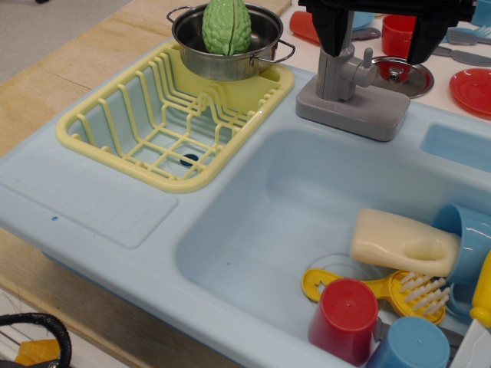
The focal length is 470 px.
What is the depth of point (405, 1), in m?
0.271
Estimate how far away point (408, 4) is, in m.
0.270
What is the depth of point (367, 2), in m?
0.277
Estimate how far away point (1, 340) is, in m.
0.270
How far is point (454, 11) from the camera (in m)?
0.265
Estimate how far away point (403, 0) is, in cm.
27.2
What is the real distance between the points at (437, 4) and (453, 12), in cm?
1.2
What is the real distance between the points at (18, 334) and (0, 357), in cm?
1.5
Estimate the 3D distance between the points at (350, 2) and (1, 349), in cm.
28.8
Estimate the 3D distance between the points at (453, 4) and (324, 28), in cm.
7.5
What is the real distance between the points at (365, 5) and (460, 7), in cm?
5.3
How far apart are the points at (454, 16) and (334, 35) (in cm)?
7.1
